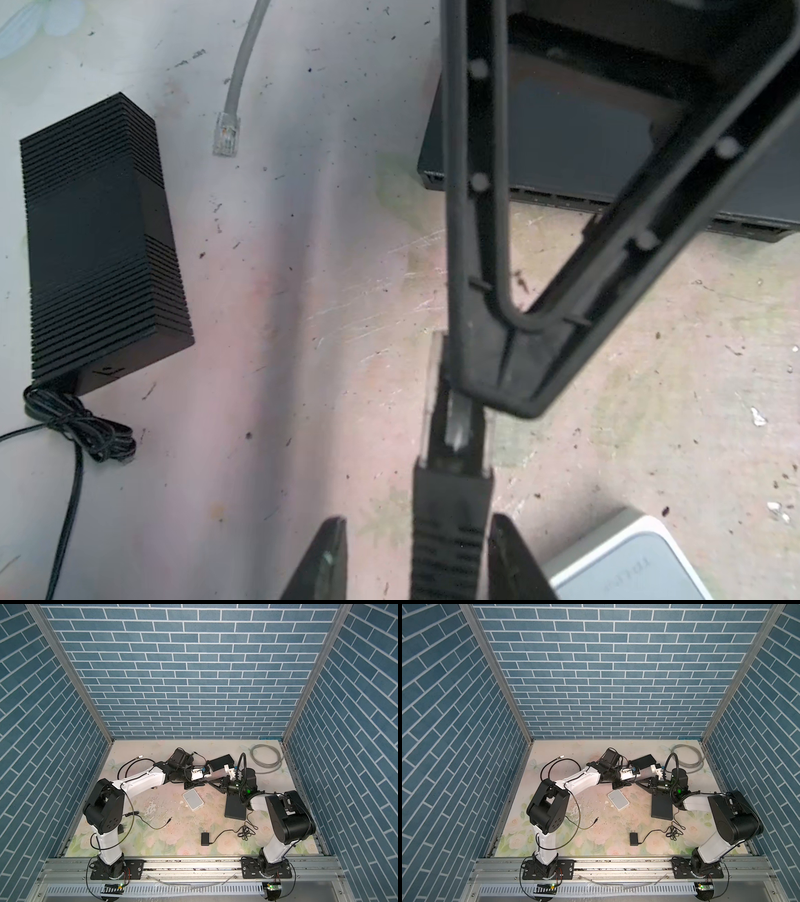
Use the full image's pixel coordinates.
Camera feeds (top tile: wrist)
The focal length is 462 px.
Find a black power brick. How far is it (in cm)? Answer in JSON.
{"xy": [97, 240], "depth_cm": 23.6}
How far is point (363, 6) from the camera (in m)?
0.287
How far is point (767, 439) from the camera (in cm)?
18.2
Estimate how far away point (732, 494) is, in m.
0.178
